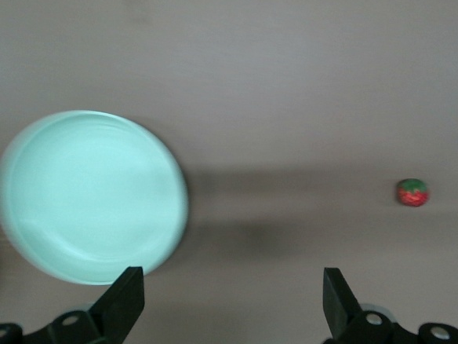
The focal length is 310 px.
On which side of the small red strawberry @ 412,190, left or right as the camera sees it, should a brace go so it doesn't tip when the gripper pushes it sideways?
right
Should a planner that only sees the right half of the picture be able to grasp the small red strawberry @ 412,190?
yes
